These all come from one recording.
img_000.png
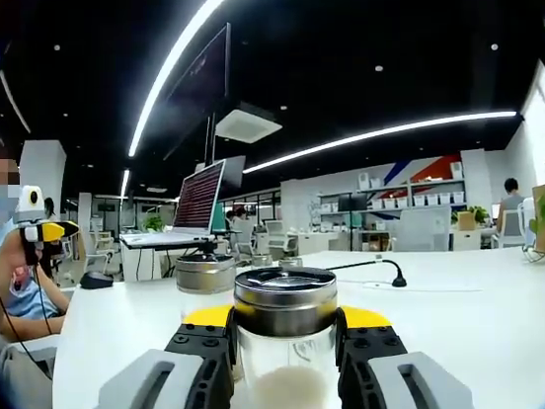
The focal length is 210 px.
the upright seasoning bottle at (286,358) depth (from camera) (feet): 0.3
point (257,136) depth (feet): 11.8
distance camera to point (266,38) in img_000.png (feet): 5.7
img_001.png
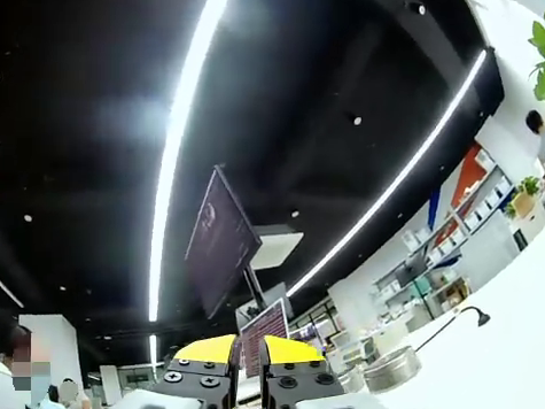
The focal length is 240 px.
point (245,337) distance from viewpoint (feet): 2.8
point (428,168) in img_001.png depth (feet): 12.6
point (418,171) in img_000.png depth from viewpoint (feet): 13.5
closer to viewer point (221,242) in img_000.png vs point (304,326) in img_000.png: point (304,326) in img_000.png
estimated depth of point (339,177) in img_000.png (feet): 17.5
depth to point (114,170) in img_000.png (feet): 14.6
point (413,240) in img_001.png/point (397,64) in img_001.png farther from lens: point (413,240) in img_001.png
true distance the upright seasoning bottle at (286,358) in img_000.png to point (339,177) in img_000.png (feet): 18.3
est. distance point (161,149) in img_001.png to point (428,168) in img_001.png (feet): 14.3
